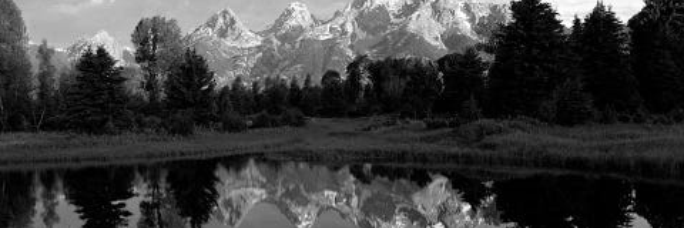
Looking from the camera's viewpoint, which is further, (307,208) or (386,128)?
(386,128)

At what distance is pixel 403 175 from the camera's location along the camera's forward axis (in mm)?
36533

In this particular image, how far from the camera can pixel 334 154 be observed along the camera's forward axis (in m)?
49.2

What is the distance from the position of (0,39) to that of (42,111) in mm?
9017

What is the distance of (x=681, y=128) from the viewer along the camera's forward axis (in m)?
41.4

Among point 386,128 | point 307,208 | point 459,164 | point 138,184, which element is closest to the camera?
point 307,208

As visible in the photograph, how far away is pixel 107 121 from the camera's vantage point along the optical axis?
2550 inches

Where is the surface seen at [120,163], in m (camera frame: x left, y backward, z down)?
(15.19, -45.54, 3.39)

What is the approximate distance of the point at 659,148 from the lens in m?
32.4

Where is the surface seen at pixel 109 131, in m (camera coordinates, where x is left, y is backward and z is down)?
(22.01, -62.81, 1.70)

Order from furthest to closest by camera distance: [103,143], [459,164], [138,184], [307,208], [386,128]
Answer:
1. [386,128]
2. [103,143]
3. [459,164]
4. [138,184]
5. [307,208]

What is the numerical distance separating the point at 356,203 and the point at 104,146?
3356 centimetres

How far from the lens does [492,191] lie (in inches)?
1126

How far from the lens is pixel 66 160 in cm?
4660

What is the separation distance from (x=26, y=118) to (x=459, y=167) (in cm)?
5442

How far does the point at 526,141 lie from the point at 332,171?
12183mm

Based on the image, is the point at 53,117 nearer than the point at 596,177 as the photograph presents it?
No

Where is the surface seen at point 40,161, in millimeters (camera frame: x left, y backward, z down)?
(20802, -46024, 3309)

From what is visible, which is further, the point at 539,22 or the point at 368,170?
the point at 539,22

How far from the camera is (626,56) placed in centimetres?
6273

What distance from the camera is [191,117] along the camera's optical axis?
73.1 meters

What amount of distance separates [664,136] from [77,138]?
149 feet

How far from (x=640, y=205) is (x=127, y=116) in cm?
5490
